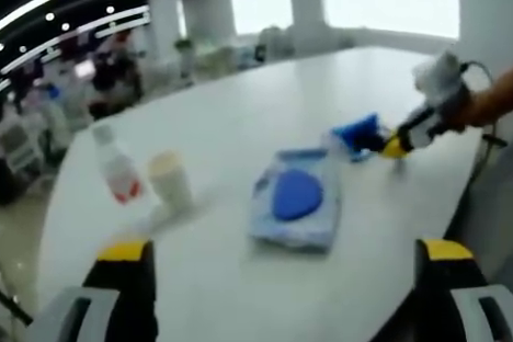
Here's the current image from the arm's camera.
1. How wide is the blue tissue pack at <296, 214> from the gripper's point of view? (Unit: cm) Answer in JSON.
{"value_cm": 13.2}
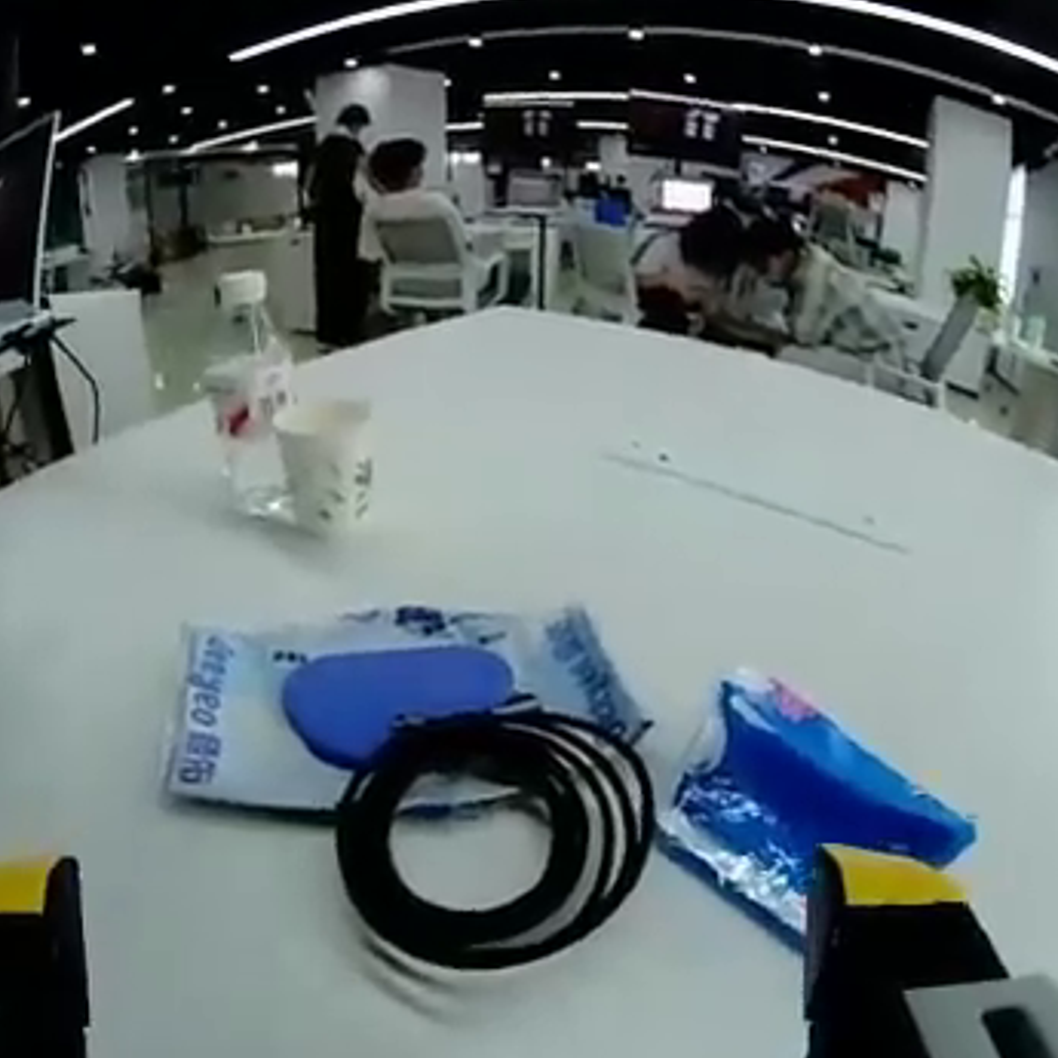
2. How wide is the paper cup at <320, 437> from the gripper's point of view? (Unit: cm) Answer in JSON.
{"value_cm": 5.7}
